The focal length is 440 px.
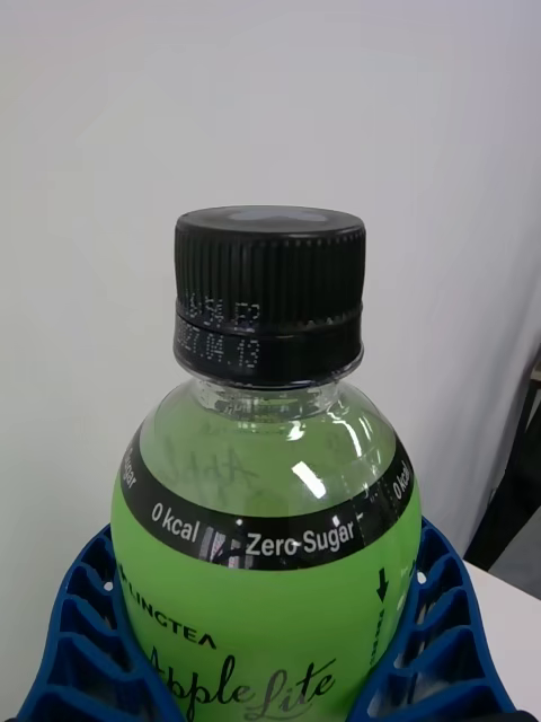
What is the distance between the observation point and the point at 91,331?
20.0 centimetres

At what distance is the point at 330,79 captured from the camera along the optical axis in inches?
10.44

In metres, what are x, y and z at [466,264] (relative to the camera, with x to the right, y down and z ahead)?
(0.222, -0.111, 0.496)

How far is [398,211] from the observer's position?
1.165ft

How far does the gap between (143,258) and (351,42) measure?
0.197 meters

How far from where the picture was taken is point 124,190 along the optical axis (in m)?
0.193

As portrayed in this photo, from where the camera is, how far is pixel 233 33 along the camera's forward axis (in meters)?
0.215

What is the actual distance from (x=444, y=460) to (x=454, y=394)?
4.41 inches

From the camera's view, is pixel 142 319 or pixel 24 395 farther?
pixel 142 319

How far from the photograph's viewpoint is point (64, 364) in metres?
0.196

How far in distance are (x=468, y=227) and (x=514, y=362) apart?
40.3 centimetres

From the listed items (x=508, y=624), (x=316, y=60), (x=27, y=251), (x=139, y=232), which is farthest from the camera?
(x=508, y=624)

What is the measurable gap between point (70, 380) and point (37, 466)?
4.3 centimetres

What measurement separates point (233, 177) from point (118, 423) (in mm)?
141

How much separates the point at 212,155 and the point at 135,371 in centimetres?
11.4

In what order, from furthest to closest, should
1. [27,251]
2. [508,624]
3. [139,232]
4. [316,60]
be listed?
[508,624] > [316,60] > [139,232] > [27,251]

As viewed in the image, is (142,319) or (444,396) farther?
(444,396)

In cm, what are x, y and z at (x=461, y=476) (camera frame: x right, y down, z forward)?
(32.3, 19.0, 73.8)

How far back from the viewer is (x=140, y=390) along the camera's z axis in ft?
0.743

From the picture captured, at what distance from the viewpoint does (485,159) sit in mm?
450

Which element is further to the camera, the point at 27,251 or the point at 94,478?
the point at 94,478

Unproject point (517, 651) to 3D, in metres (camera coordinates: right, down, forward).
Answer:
(0.292, 0.338, 0.516)

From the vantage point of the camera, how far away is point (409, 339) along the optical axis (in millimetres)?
448
